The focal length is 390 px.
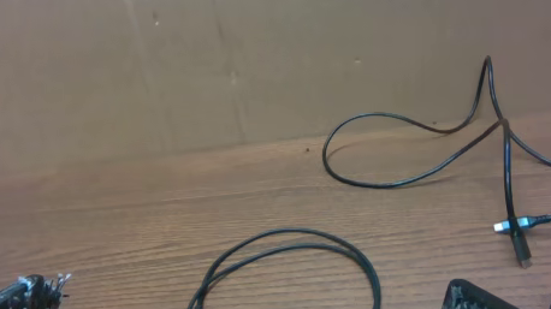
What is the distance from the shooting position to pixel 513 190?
423mm

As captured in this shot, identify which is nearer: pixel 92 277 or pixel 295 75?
pixel 92 277

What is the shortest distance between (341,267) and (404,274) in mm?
55

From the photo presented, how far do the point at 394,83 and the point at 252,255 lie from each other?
34.5 cm

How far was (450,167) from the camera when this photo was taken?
19.02 inches

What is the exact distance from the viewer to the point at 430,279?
0.332 m

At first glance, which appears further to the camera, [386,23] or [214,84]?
[214,84]

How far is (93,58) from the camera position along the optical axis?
63.3cm

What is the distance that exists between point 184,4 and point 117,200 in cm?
30.9

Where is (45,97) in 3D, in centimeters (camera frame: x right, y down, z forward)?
(-41.6, -10.2, 67.9)

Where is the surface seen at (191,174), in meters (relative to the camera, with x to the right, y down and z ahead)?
(-0.129, 0.031, 0.596)

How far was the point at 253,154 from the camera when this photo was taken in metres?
0.623

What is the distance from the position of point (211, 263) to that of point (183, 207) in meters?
0.134

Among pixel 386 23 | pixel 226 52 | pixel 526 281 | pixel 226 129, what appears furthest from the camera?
pixel 226 129

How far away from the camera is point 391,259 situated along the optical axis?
362 millimetres

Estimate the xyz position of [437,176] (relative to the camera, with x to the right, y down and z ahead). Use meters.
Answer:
(0.191, 0.026, 0.472)

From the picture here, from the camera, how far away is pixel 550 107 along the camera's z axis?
57.3 cm

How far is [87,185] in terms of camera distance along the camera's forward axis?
63.0cm

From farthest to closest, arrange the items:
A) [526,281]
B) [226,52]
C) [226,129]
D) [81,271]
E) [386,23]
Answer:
[226,129] → [226,52] → [386,23] → [81,271] → [526,281]

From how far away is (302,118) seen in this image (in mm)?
632

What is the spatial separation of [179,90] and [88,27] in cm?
17.7

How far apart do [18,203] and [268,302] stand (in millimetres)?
503
